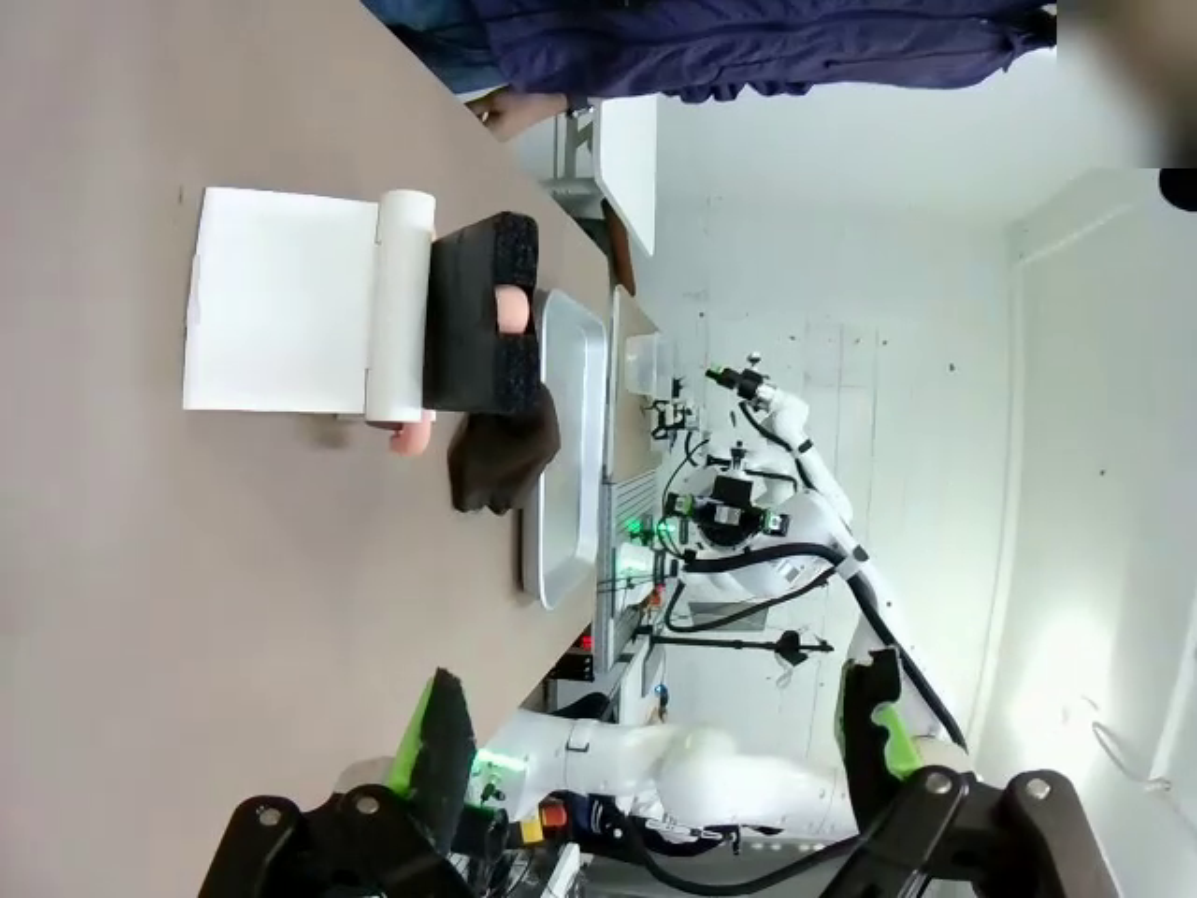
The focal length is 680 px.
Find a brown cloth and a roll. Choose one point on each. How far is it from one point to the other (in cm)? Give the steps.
Brown cloth: pixel (500, 453), depth ≈ 55.9 cm
Roll: pixel (404, 210), depth ≈ 28.9 cm
Offset in the image plane ≈ 11.0 cm
Depth offset = 55.9 - 28.9 = 27.0 cm
Straight-line distance = sqrt(offset in the image plane^2 + depth offset^2) = sqrt(11.0^2 + 27.0^2) = 29.2 cm
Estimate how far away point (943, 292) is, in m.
3.285
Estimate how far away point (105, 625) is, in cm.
21.8
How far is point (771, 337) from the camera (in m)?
3.599
